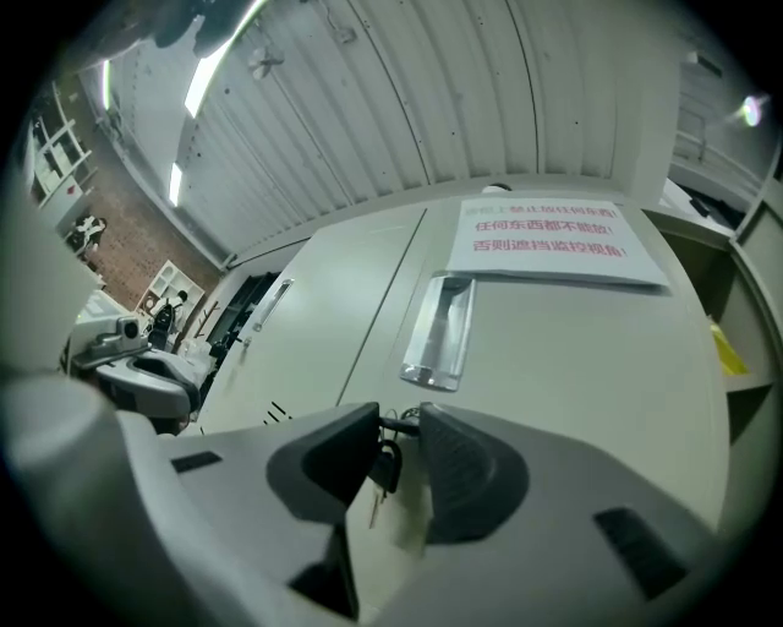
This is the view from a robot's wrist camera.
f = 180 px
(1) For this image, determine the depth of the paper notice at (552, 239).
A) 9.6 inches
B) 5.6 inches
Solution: B) 5.6 inches
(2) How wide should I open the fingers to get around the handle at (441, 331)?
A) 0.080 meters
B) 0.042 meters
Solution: B) 0.042 meters
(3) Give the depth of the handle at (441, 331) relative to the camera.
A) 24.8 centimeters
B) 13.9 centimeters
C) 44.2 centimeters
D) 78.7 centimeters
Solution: B) 13.9 centimeters
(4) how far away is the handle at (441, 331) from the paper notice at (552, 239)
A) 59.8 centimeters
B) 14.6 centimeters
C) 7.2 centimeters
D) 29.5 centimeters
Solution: B) 14.6 centimeters
